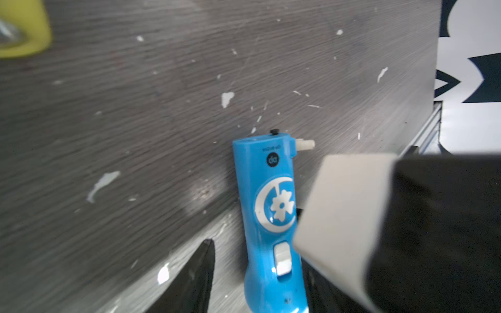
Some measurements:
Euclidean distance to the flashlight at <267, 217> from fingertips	0.02 metres
